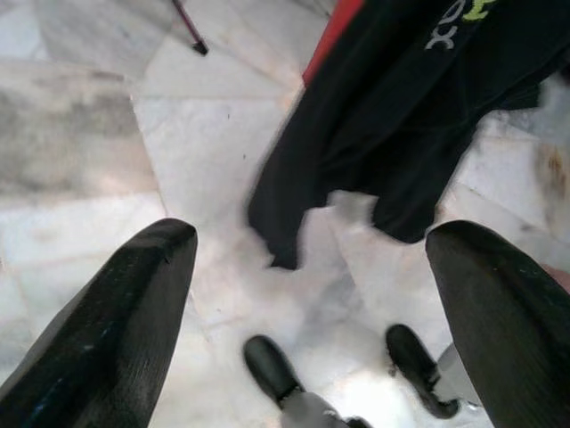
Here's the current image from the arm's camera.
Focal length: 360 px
**Question:** Could you estimate how far point column 501, row 256 is from the camera?
**Answer:** About 7.5 centimetres from the camera.

**Question:** Could you estimate how far point column 111, row 189 is from the camera?
**Answer:** About 72.7 centimetres from the camera.

**Question:** Could you estimate how far point column 153, row 78 is from the camera?
**Answer:** About 82.5 centimetres from the camera.

